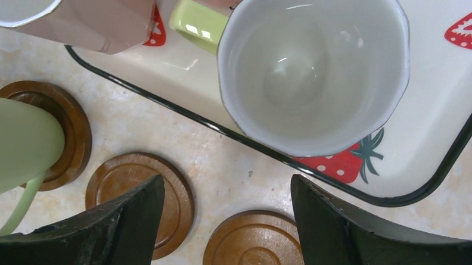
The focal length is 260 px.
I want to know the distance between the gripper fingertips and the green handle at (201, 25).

8.4 cm

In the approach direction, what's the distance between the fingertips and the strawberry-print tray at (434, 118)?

7.3 cm

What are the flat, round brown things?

They look like wooden coasters.

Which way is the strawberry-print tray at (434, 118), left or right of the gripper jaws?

right

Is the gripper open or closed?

The gripper is open.

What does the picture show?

A gripper is over a pale surface with round brown coasters, a green mug, and a dark-rimmed white tray holding a pale bowl and other items.

